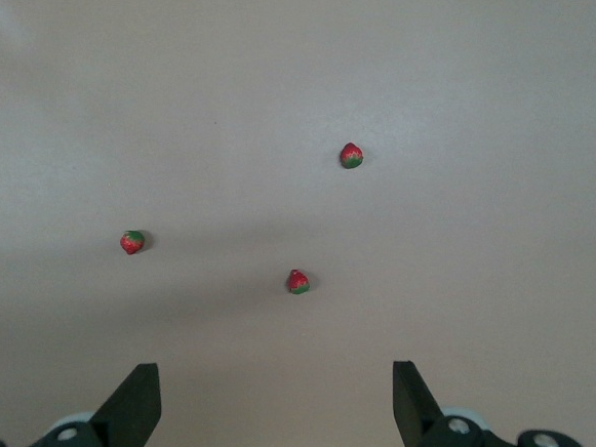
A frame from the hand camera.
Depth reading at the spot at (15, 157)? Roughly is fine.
61 cm
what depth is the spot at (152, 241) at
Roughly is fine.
62 cm
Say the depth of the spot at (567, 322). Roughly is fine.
63 cm
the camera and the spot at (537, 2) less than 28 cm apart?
nope
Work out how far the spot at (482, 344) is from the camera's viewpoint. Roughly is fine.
64 cm
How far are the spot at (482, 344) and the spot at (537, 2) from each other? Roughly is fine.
52 cm
